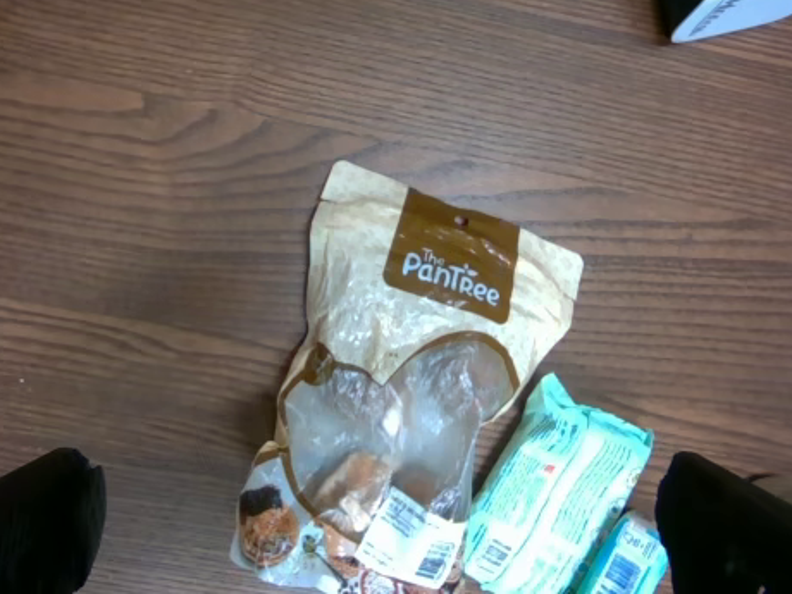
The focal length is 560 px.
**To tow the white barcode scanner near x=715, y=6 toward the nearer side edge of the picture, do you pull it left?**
no

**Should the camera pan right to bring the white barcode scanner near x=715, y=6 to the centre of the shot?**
yes

